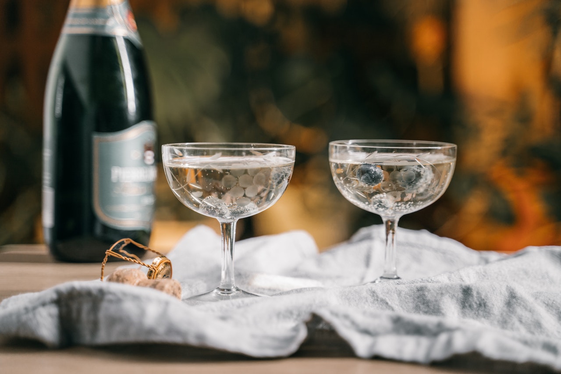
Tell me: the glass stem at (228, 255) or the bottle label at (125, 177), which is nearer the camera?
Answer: Looks like the glass stem.
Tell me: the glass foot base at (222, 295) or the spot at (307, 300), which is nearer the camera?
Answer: Looks like the spot at (307, 300).
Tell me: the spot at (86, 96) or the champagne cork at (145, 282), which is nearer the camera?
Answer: Looks like the champagne cork at (145, 282).
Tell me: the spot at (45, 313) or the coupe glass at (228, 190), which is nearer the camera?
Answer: Looks like the spot at (45, 313).
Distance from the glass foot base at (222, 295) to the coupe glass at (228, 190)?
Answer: roughly 0.078 m
